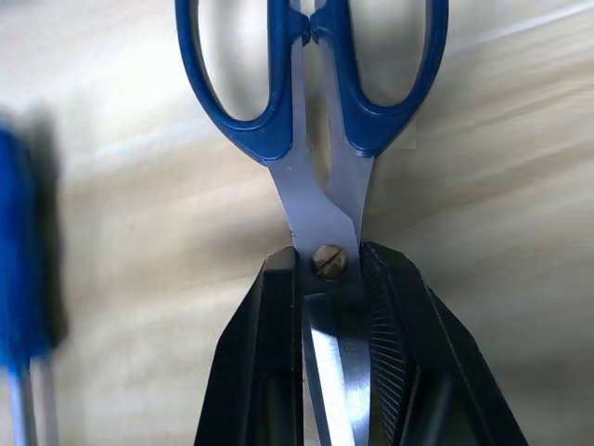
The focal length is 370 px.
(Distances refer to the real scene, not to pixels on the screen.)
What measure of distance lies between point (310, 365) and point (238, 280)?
1.64 inches

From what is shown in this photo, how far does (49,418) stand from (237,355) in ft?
0.357

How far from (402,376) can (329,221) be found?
44 mm

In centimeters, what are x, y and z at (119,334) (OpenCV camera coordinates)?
(-6.3, 3.9, 13.0)

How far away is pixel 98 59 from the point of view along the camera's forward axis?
0.495ft

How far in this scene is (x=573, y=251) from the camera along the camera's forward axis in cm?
10.3

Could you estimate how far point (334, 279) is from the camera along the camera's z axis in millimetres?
93

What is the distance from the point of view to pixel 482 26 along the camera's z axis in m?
0.115

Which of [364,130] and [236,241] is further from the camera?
[236,241]

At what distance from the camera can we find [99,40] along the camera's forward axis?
0.500 feet

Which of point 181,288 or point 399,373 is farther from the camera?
point 181,288

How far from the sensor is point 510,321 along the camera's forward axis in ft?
0.338

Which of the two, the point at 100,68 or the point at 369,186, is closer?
the point at 369,186

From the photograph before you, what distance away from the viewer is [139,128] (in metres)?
0.139

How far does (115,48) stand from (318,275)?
13.1cm

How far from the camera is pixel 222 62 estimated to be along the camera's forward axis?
0.136m

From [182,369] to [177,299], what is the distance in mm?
23

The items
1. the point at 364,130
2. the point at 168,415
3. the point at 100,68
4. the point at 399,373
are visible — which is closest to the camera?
the point at 399,373

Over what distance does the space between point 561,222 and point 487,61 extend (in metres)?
0.054

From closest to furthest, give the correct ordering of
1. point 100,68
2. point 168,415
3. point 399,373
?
1. point 399,373
2. point 168,415
3. point 100,68

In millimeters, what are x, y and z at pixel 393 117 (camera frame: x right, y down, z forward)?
(26, -29, 98)

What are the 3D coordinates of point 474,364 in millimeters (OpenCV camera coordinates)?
(31, 24, 63)

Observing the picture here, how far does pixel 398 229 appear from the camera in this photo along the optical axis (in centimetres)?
11.2
